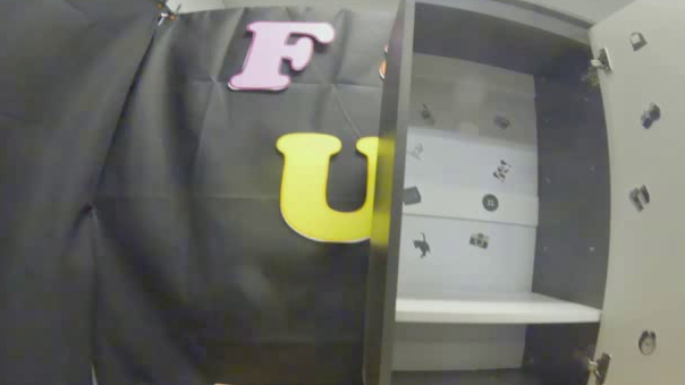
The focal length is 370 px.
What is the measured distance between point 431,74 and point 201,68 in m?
0.68

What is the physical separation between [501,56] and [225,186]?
29.76 inches

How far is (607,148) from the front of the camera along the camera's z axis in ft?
1.68

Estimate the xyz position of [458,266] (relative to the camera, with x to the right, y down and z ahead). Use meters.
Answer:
(0.253, 0.179, 0.744)

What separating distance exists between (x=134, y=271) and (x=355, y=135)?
2.347 ft

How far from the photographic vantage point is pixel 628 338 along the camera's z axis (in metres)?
0.36

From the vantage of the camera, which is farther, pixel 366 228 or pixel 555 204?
pixel 366 228

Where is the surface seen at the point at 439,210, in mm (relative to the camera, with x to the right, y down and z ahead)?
(208, 39, 764)

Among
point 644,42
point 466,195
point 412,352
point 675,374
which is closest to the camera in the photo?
point 675,374

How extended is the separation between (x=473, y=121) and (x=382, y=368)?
0.66 metres

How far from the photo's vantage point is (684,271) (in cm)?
29.3

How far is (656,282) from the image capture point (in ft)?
1.12

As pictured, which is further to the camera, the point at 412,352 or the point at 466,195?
the point at 466,195

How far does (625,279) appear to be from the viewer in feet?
1.34

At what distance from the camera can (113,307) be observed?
0.80 meters

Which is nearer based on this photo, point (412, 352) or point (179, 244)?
point (412, 352)

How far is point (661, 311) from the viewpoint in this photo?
313mm

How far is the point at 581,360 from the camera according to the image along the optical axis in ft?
1.49

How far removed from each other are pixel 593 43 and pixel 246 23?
40.14 inches

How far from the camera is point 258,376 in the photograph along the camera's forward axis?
797 millimetres

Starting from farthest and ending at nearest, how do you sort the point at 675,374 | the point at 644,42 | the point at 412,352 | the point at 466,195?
the point at 466,195, the point at 412,352, the point at 644,42, the point at 675,374

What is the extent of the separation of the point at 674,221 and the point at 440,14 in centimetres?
55.7

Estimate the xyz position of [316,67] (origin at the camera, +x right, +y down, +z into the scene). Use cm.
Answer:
(-8.5, -43.7, 104.8)
